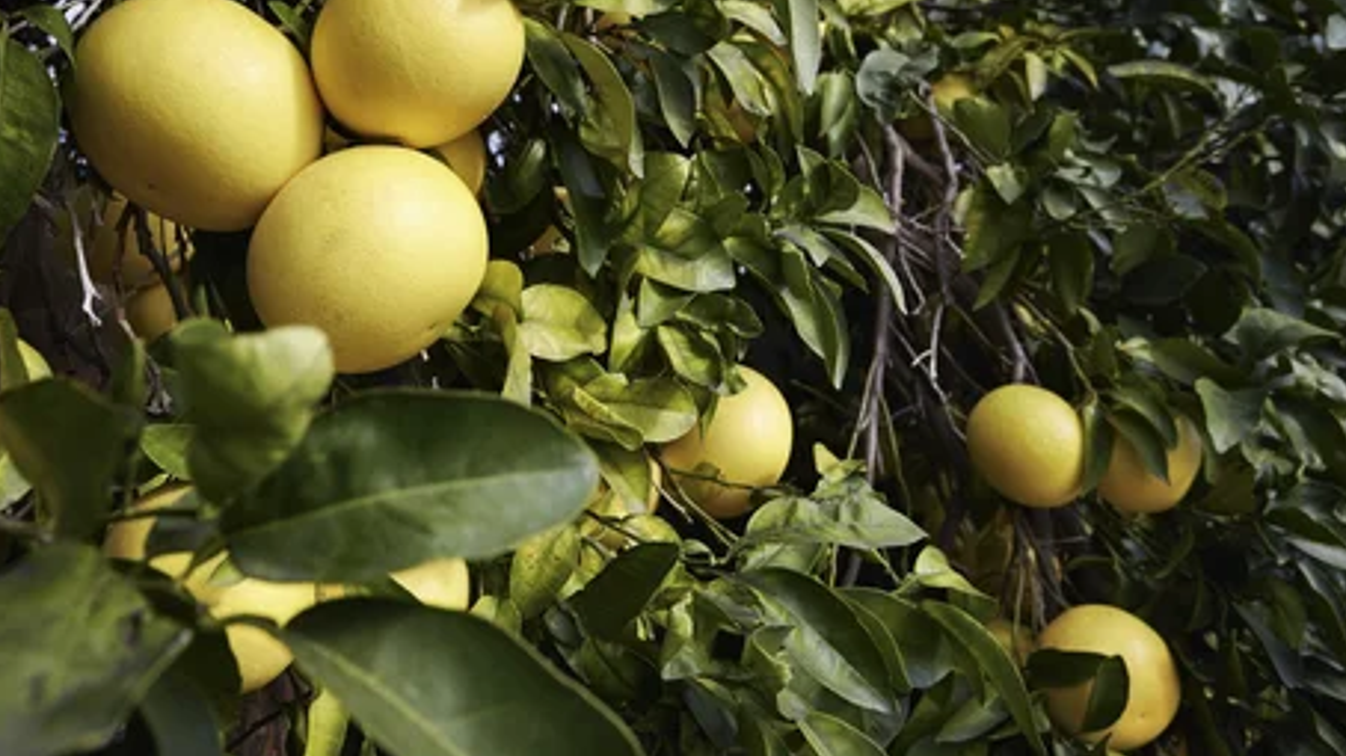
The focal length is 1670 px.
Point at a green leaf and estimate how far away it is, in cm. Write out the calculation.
Location: (410, 487)
Edges: (226, 526), (588, 449)
Apparent size = √((588 − 226)² + (526 − 449)²) = 370 px
Real size ≈ 12.4 cm
Depth = focal length × real size ÷ apparent size = 1670 × 12.4 ÷ 370 = 56.0 cm
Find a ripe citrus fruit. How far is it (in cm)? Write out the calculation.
Location: (194, 108)
Edges: (81, 40), (297, 170)
Apparent size = √((297 − 81)² + (170 − 40)²) = 252 px
Real size ≈ 11.8 cm
Depth = focal length × real size ÷ apparent size = 1670 × 11.8 ÷ 252 = 78.2 cm
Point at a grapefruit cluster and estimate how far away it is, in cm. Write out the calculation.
Location: (274, 167)
Edges: (84, 149), (481, 143)
Apparent size = √((481 − 84)² + (149 − 143)²) = 397 px
Real size ≈ 18.9 cm
Depth = focal length × real size ÷ apparent size = 1670 × 18.9 ÷ 397 = 79.5 cm
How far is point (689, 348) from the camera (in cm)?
102.2
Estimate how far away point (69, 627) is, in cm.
49.9
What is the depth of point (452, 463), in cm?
56.4
